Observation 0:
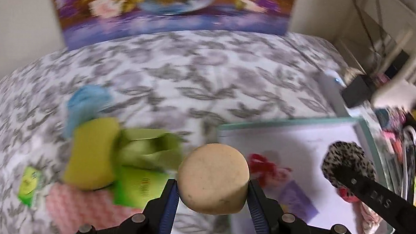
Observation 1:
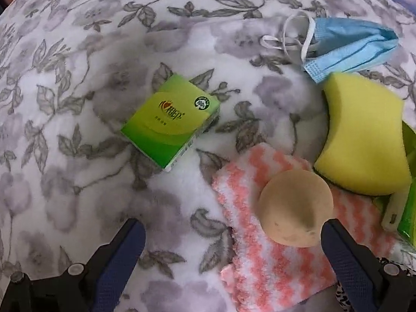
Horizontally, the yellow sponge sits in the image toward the right.
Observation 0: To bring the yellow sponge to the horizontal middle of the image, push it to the right.
